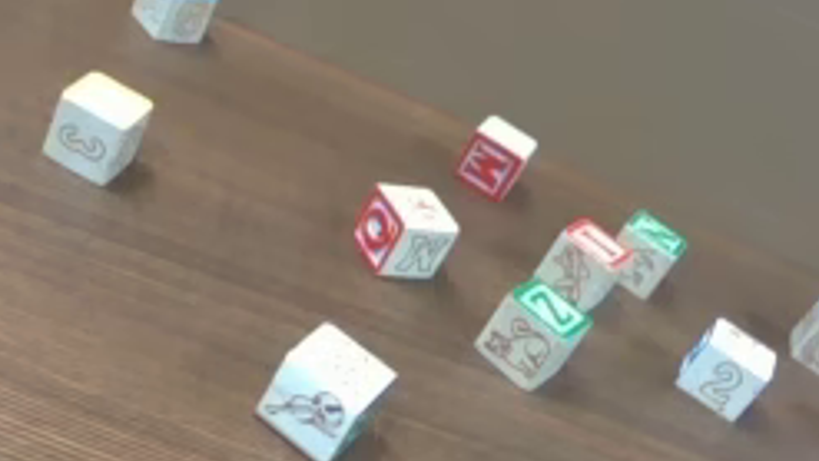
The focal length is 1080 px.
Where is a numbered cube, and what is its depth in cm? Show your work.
Position in the image: (319, 406)
Edge pixels: (288, 441), (359, 349)
Span in pixels = sqrt((359 - 288)^2 + (441 - 349)^2) = 116 px
Physical span: about 3.8 cm
Distance = focal length * physical span / span in pixels = 1080 * 3.8 / 116 = 35.4 cm
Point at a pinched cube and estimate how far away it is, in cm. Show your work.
Position in the image: (409, 227)
Edge pixels: (379, 273), (430, 191)
Span in pixels = sqrt((430 - 379)^2 + (273 - 191)^2) = 97 px
Physical span: about 4.2 cm
Distance = focal length * physical span / span in pixels = 1080 * 4.2 / 97 = 46.8 cm
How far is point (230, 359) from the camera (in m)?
0.38
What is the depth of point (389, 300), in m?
0.45
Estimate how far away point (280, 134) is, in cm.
53.4
